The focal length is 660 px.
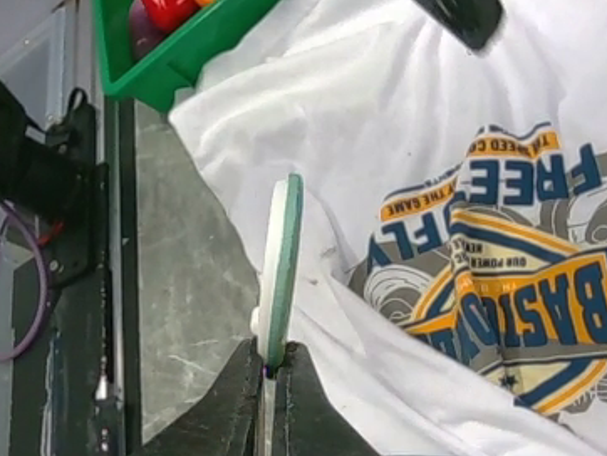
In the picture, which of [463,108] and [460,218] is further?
[463,108]

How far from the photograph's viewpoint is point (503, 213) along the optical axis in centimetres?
38.3

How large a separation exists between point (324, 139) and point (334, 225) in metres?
0.066

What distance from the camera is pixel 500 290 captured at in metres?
0.371

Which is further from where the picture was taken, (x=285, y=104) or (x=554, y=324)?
(x=285, y=104)

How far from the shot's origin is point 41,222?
2.107 ft

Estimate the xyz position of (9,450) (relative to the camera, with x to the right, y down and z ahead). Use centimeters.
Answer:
(-25.7, 19.4, 55.8)

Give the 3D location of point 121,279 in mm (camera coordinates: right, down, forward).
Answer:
(-158, 45, 568)

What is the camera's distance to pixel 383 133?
0.454m

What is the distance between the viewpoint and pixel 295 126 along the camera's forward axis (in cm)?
49.3

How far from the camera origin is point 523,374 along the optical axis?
1.128 feet

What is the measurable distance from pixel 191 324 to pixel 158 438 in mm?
419

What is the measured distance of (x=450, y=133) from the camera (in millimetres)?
429

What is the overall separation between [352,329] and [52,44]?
58.3cm

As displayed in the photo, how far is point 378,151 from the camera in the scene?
1.484 feet

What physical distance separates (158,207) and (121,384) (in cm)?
15.6

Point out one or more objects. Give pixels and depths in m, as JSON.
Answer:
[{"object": "brooch", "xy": [284, 264], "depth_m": 0.125}, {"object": "green bin", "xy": [225, 27], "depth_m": 0.551}]

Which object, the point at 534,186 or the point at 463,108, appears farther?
the point at 463,108
